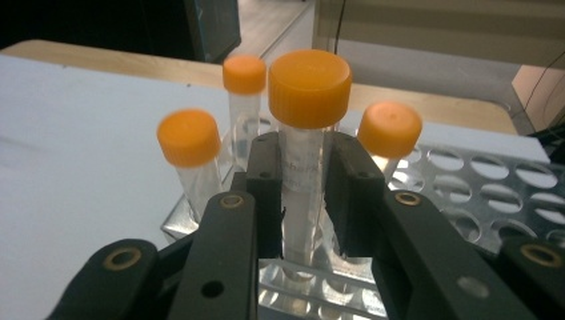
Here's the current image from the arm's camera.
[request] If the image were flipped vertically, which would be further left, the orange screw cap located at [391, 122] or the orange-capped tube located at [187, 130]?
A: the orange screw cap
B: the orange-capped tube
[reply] B
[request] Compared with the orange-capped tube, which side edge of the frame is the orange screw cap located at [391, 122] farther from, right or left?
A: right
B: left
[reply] B
